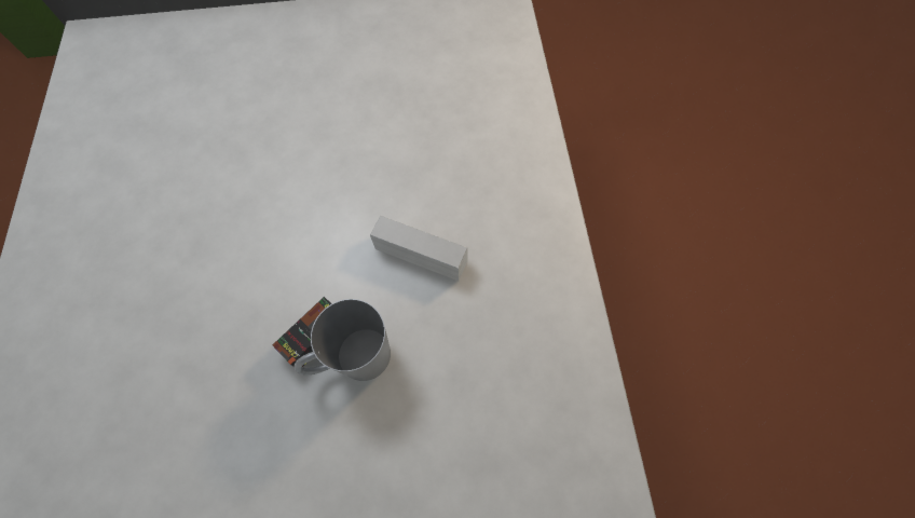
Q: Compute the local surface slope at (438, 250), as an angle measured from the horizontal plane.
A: 0 degrees
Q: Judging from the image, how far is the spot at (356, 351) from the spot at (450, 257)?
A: 0.199 m
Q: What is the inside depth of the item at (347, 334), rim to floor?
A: 0.115 m
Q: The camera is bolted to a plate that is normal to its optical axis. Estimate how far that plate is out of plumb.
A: 66 degrees
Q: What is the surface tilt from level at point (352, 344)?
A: 0 degrees
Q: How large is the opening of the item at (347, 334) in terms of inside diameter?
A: 0.094 m
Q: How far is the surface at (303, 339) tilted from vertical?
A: 90 degrees
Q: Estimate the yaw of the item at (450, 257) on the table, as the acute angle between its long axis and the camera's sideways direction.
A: 23 degrees
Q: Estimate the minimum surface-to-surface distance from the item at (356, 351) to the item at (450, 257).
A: 0.120 m
